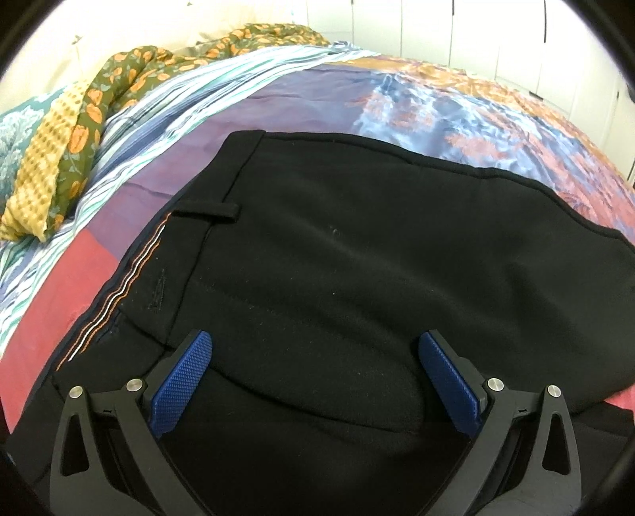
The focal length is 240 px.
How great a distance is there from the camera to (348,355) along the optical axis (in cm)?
9.0

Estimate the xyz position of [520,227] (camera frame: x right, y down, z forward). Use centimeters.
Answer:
(13.8, -2.4, 11.8)

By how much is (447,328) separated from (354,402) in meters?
0.050

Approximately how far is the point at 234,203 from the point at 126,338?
3.99 inches

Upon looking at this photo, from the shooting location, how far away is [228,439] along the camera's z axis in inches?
2.76

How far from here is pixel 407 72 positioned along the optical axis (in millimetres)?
509

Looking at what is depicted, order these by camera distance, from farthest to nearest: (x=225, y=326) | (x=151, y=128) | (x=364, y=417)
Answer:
(x=151, y=128) > (x=225, y=326) > (x=364, y=417)

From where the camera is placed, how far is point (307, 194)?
0.140 meters

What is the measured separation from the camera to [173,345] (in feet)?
0.300

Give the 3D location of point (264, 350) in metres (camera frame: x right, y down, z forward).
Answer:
(-0.019, 0.035, 0.091)

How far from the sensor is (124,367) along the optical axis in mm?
84

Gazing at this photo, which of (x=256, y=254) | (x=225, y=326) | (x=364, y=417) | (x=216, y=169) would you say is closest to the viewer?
(x=364, y=417)

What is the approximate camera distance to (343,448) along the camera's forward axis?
0.068 m

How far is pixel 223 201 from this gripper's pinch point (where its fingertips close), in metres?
0.094

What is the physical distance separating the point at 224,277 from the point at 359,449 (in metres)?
0.095

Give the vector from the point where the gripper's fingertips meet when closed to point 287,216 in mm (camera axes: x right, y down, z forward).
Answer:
(-14, -60, 0)

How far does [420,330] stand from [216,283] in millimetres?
95

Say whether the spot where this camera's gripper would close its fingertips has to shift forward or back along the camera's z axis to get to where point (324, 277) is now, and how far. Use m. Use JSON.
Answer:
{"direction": "back", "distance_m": 0.023}

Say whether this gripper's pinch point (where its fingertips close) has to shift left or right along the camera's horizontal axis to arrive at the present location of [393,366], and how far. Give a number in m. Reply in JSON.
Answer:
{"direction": "right", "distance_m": 0.032}

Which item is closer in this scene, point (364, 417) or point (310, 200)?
point (364, 417)

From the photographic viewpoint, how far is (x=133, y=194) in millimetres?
181

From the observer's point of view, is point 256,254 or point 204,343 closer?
point 204,343

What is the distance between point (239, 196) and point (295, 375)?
0.366 ft

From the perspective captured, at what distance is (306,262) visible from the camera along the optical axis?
0.113m

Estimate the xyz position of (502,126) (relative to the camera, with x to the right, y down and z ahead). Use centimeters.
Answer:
(30.2, -21.9, 25.6)

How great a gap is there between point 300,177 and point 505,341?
0.150m

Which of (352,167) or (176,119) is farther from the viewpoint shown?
(176,119)
